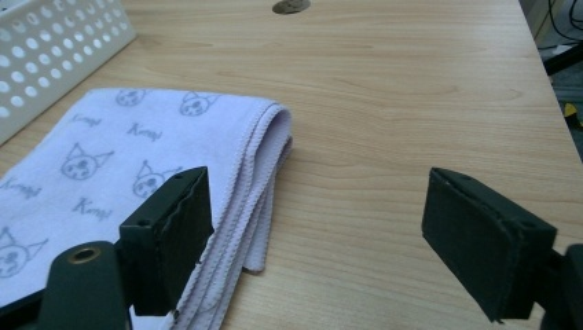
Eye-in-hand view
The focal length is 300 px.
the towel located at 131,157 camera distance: 18 cm
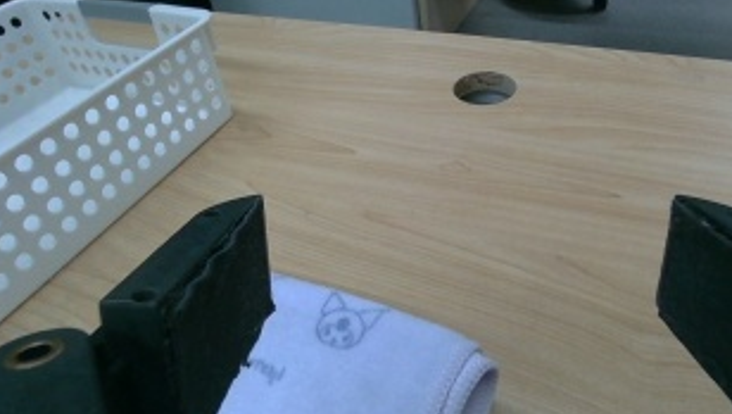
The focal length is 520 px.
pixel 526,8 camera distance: 177 cm
